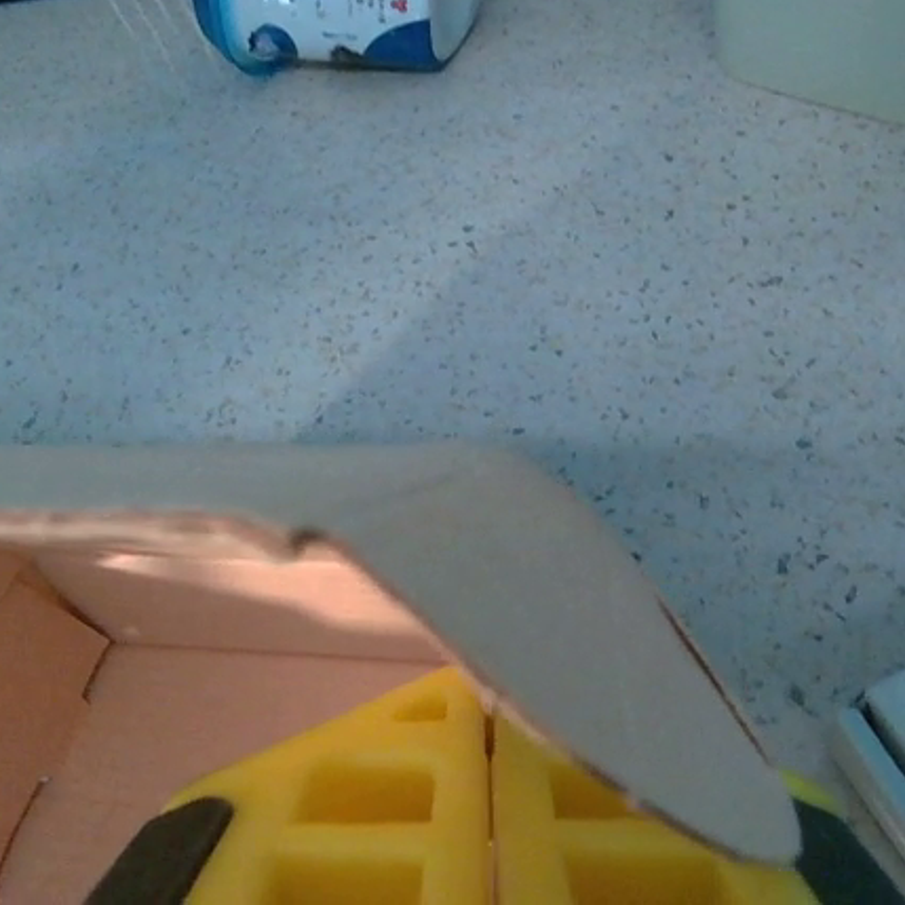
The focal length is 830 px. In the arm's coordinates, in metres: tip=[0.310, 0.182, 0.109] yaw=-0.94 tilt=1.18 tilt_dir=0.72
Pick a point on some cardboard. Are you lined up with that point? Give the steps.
Cardboard: pixel (110, 619)
Going straight down, the gripper lands at: (594, 890)
Error right in the image ≈ -0.119 m
Error up in the image ≈ 0.066 m
Image right, in the arm's axes = (cos(yaw), sin(yaw)) = (cos(-0.94), sin(-0.94)) = (0.590, -0.808)
Image up, in the arm's axes = (-sin(yaw), cos(yaw)) = (0.808, 0.590)
Move = error right × image right + error up × image up = -0.119 × (0.590, -0.808) + 0.066 × (0.808, 0.590) = (-0.017, 0.135) m
Goal = tip + move = (0.310, 0.182) + (-0.017, 0.135) = (0.293, 0.317) m
Length of the move = √((-0.017)² + 0.135²) = 0.136 m
Lined up (within 0.02 m)? 0.136 ≥ 0.02, so no
